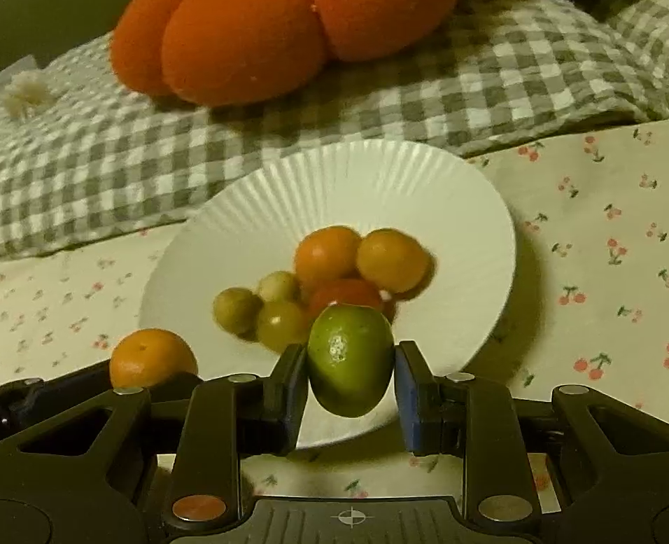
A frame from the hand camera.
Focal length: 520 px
Depth to the point at (600, 353), please.
The distance between the camera and the point at (600, 353) comes out to 0.225 m.

Need to know how much deeper the point at (388, 92) is than the point at (184, 281).
Taking the point at (184, 281) as the reference, the point at (388, 92) is farther away by 0.056 m.

Find the distance between the point at (144, 376) and the camera.
The camera sees the point at (144, 376) at a depth of 0.182 m.

